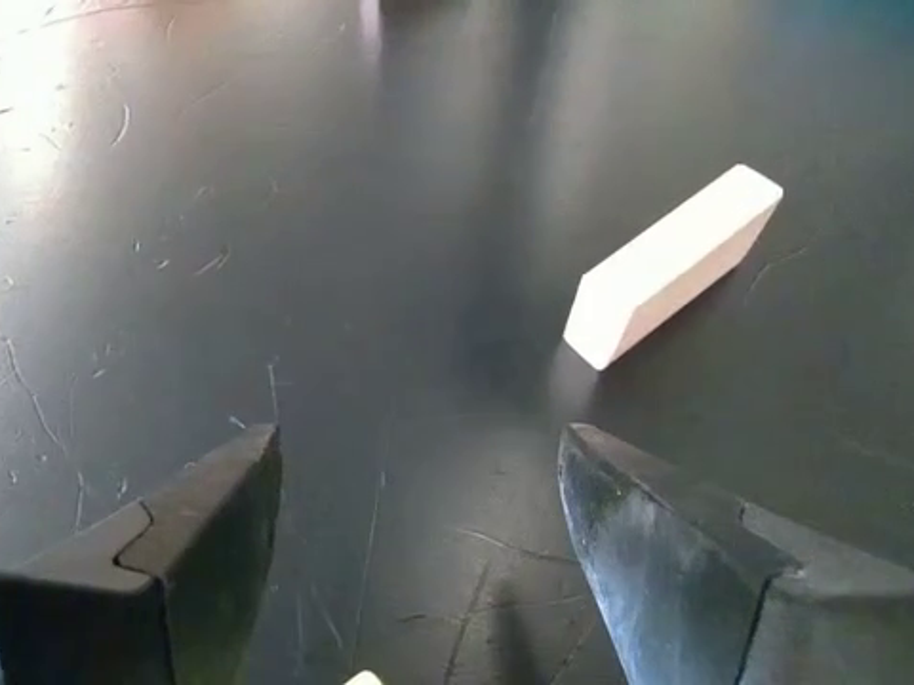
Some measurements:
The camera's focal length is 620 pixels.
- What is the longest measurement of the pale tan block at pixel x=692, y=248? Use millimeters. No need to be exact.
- 66 mm
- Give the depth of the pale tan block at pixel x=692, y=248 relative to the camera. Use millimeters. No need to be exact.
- 153 mm
